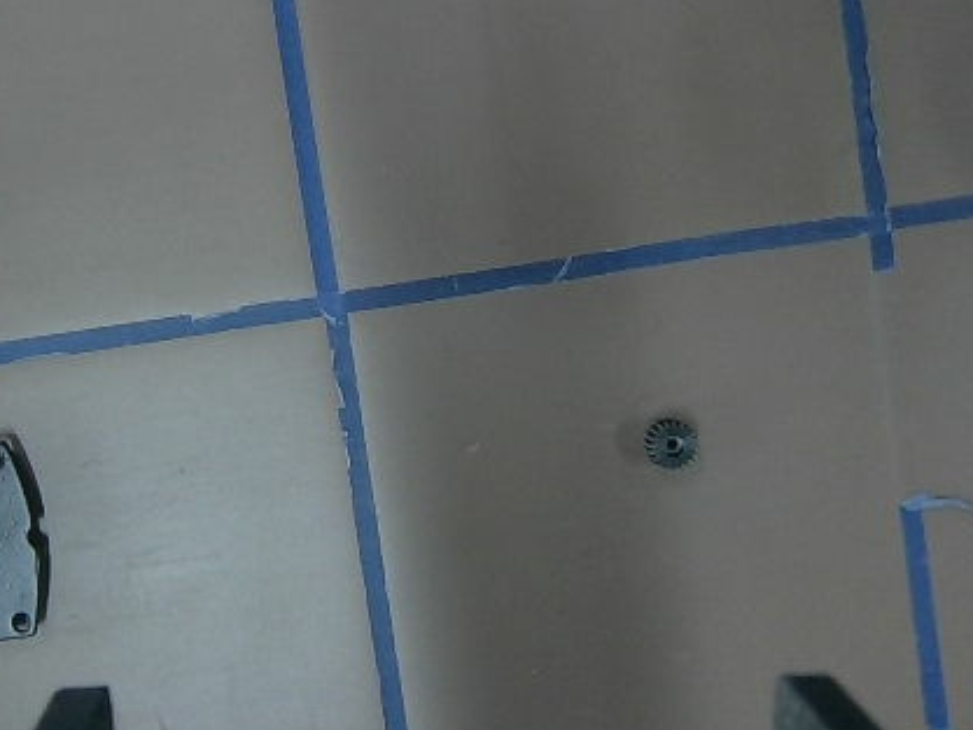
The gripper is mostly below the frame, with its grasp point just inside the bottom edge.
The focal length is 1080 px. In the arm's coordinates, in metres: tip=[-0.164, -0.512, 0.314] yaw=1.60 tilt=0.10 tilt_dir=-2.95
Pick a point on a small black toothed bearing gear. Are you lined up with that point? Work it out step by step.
Small black toothed bearing gear: pixel (668, 434)
Where the gripper would land: (399, 435)
Gap right in the image ≈ 0.119 m
Gap up in the image ≈ -0.002 m
Image right, in the arm's axes = (cos(yaw), sin(yaw)) = (cos(1.60), sin(1.60)) = (-0.029, 1.000)
Image up, in the arm's axes = (-sin(yaw), cos(yaw)) = (-1.000, -0.029)
Move = gap right · image right + gap up · image up = 0.119 · (-0.029, 1.000) + (-0.002) · (-1.000, -0.029) = (-0.001, 0.119) m
Goal = tip + move = (-0.164, -0.512) + (-0.001, 0.119) = (-0.165, -0.393) m
Length of the move = √((-0.001)² + 0.119²) = 0.119 m
Lined up (within 0.02 m)? 0.119 ≥ 0.02, so no
